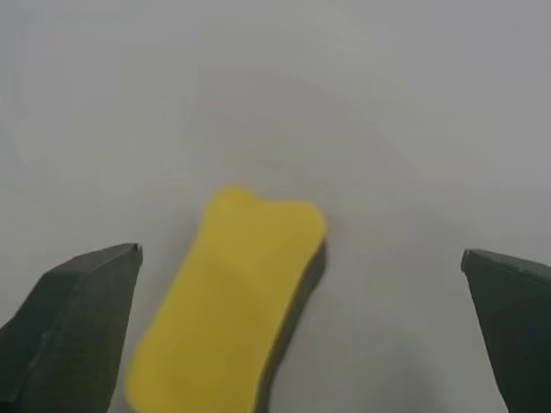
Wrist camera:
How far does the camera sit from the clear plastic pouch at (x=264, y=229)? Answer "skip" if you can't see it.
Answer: skip
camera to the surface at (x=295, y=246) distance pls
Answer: 4.8 inches
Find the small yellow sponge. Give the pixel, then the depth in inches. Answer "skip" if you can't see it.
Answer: (x=226, y=340), 4.4 inches
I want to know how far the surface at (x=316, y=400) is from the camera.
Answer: 4.3 inches
